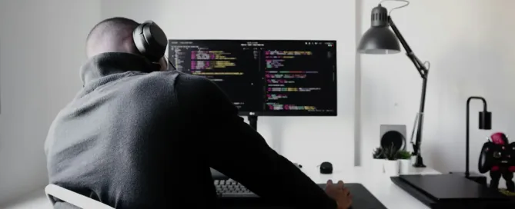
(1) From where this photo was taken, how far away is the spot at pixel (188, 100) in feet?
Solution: 4.4 feet.
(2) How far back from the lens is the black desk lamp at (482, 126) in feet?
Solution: 7.3 feet.
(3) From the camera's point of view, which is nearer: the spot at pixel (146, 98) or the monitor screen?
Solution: The spot at pixel (146, 98).
